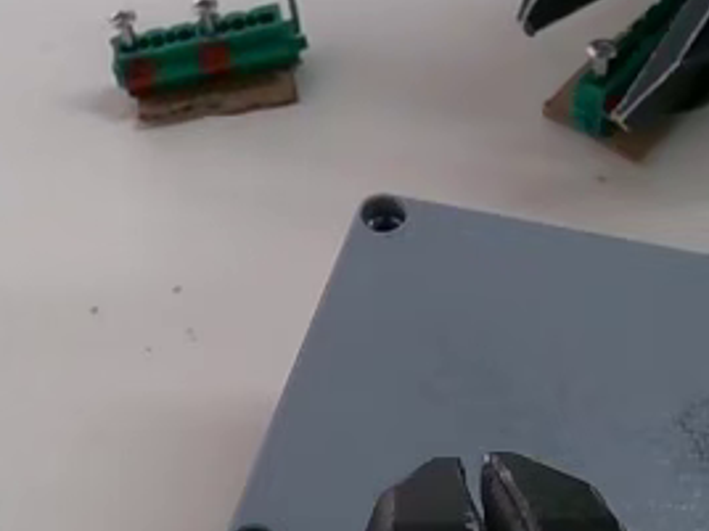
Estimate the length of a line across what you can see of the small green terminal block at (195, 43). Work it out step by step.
Real size ≈ 4.7 cm
Opposite edges: (114, 57), (299, 26)
Apparent size = √((299 - 114)² + (57 - 26)²) = 188 px
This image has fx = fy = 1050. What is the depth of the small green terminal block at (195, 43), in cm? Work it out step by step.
Distance = focal length × real size / apparent size = 1050 × 4.7 / 188 = 26.2 cm
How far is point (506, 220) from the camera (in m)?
0.168
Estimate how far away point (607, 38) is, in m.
0.242
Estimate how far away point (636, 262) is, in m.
0.163
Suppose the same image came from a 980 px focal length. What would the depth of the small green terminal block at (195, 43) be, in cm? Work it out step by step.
Distance = focal length × real size / apparent size = 980 × 4.7 / 188 = 24.5 cm
